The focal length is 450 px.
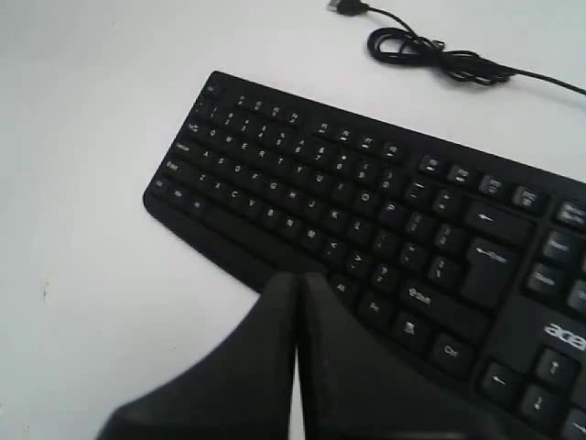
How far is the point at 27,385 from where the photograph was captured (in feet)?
1.30

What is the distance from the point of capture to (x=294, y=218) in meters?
0.32

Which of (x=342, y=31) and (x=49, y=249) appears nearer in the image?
(x=342, y=31)

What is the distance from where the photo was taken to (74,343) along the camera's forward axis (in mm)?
392

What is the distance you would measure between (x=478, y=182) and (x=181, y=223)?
23.1 centimetres

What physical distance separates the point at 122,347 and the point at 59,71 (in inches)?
13.96

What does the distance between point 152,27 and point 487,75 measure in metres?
0.36

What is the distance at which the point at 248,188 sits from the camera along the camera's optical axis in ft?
1.15

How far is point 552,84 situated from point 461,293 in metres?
0.15

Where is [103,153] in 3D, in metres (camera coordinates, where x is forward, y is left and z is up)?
(0.461, 0.192, 0.049)

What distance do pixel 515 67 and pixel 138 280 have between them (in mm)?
334

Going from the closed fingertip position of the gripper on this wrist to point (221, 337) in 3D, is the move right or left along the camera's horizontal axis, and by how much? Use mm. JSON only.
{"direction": "left", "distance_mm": 55}

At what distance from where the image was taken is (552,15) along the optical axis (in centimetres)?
31.3

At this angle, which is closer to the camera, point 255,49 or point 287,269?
point 287,269

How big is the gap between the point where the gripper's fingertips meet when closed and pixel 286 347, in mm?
42

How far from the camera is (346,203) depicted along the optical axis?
307 millimetres

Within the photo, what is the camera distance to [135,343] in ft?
1.20

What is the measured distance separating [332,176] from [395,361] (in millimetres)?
251

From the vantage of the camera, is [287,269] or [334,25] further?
[334,25]

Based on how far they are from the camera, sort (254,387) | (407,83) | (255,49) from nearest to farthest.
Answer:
(254,387) → (407,83) → (255,49)

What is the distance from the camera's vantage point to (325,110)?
0.35 m

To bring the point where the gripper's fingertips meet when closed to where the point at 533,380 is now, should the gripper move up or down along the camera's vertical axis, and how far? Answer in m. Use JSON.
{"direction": "down", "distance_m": 0.057}

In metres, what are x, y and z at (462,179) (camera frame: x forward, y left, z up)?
(0.277, -0.104, 0.014)

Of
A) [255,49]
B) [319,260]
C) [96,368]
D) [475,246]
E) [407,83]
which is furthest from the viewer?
[255,49]

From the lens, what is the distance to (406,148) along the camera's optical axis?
0.990 feet

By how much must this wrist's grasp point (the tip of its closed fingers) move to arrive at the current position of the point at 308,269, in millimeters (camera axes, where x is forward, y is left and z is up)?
(185, -9, -13)

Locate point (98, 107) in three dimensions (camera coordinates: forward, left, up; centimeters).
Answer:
(49.0, 20.9, 10.1)
